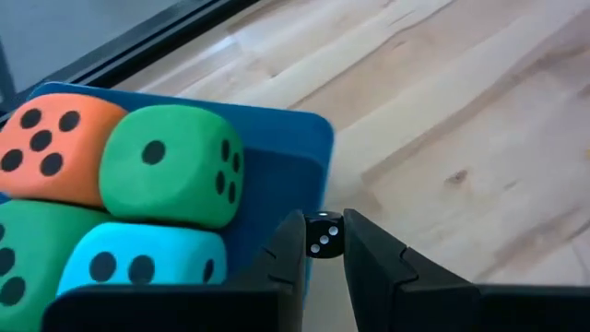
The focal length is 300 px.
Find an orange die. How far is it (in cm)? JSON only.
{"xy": [56, 132], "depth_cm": 20.8}
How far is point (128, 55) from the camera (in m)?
0.309
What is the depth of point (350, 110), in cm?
28.0
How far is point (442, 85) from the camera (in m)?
0.277
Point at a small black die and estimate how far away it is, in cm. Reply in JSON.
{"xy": [324, 240], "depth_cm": 9.9}
